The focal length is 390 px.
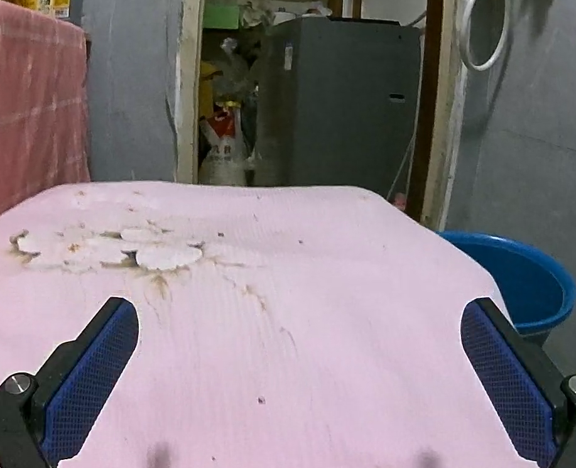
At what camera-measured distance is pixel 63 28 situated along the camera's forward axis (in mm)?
496

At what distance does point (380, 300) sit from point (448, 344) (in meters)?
0.06

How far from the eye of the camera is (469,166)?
3.434 feet

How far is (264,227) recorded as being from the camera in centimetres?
38.0

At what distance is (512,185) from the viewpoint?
919mm

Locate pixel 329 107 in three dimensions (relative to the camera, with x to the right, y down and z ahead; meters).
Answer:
(0.141, -0.428, 1.260)

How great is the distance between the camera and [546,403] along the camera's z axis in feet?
0.20

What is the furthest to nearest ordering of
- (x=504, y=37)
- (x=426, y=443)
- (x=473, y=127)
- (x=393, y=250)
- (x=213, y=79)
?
(x=213, y=79)
(x=473, y=127)
(x=504, y=37)
(x=393, y=250)
(x=426, y=443)

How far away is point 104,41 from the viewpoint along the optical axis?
27.57 inches

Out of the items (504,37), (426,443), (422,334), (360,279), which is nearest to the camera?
(426,443)

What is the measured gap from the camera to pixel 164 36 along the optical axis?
0.74 m

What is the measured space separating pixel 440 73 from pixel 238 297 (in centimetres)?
99.5

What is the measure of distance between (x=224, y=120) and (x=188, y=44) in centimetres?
95.8

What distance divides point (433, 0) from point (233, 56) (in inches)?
41.10

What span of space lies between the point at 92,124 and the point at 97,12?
0.26 m

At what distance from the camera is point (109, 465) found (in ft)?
0.41

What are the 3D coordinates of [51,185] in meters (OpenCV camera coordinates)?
(-0.384, -0.068, 0.537)

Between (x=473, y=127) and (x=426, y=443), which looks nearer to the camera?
(x=426, y=443)

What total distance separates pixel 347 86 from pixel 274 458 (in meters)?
1.28

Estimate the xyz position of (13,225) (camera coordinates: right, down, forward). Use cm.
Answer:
(-26.8, -0.1, 30.7)

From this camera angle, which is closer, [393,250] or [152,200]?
[393,250]

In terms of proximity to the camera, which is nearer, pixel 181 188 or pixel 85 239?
pixel 85 239

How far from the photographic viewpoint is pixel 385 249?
32.6cm
